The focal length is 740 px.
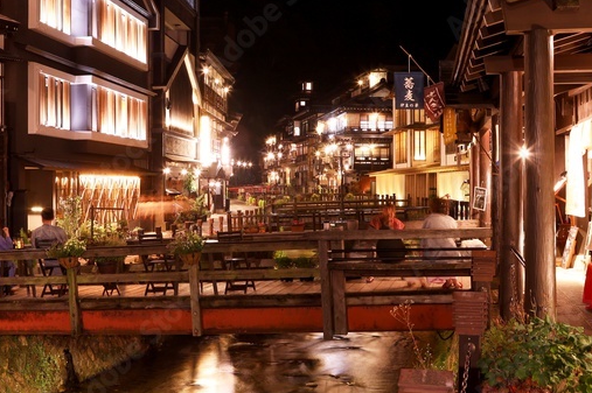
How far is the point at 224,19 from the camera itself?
71.6 meters

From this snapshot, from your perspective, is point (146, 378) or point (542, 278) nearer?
point (542, 278)

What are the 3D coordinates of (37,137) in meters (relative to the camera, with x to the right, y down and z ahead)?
(-10.03, -2.32, 27.88)

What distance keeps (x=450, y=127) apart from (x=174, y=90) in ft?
57.2

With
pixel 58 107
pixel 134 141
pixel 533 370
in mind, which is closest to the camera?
pixel 533 370

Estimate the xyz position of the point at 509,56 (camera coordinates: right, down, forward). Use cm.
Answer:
(357, -238, 1323)

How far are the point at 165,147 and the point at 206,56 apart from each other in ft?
60.3

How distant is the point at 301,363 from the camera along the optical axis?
1916 cm

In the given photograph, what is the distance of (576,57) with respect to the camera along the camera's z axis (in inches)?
496

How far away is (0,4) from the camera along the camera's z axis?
27.1 m

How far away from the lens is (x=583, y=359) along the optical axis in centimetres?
754

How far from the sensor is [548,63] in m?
9.74

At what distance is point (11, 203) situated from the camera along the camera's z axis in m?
26.9

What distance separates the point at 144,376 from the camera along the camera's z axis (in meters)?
18.4

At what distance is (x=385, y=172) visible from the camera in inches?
2657

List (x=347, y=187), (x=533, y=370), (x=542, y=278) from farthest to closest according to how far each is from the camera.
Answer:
(x=347, y=187), (x=542, y=278), (x=533, y=370)

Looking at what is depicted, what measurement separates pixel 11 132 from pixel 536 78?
2197 centimetres

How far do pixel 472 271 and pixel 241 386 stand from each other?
7.73 m

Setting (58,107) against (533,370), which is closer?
(533,370)

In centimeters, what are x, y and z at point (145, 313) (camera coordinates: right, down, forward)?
(-248, 192, 1203)

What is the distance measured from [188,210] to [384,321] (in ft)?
89.8

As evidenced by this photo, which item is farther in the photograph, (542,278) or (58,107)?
(58,107)

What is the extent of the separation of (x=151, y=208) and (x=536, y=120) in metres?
27.8
